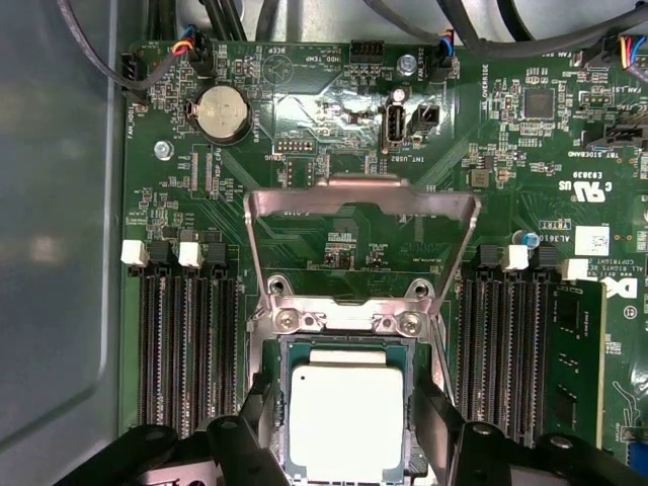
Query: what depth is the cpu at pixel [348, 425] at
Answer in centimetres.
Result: About 15.2 centimetres
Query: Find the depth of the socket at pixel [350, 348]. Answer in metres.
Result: About 0.154 metres
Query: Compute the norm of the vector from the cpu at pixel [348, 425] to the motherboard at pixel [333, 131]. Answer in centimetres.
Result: About 11.5 centimetres
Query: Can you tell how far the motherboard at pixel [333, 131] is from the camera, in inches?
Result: About 6.3 inches
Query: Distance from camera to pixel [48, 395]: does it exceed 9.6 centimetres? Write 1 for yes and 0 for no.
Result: 1
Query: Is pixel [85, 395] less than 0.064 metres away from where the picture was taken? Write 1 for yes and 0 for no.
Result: 0
